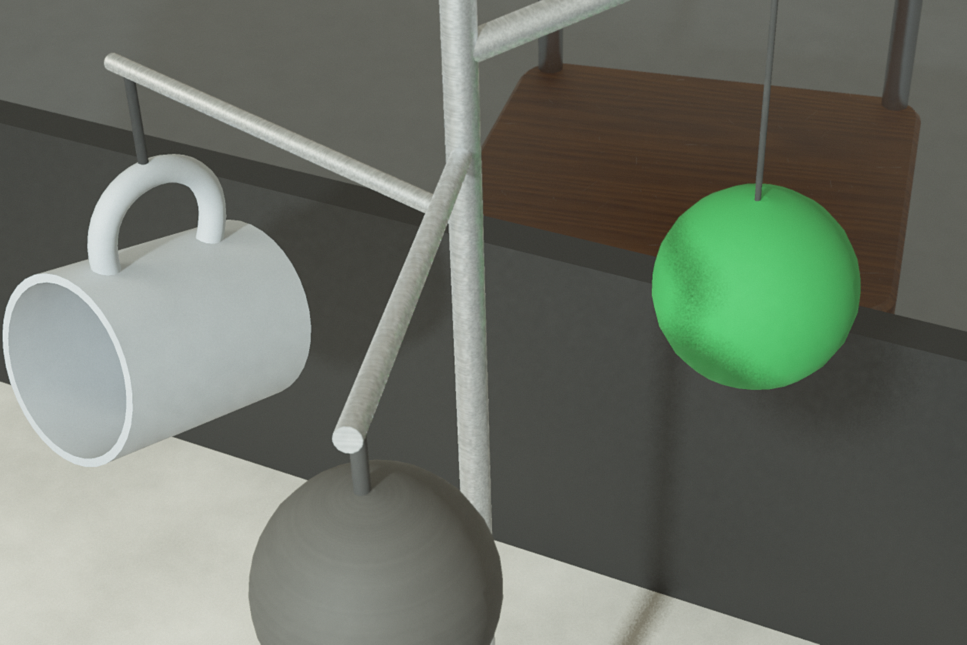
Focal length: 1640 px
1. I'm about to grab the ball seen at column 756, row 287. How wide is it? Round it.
approximately 6 centimetres
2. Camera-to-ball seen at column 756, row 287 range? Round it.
approximately 50 centimetres
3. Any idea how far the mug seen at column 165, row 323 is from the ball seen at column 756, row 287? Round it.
approximately 20 centimetres
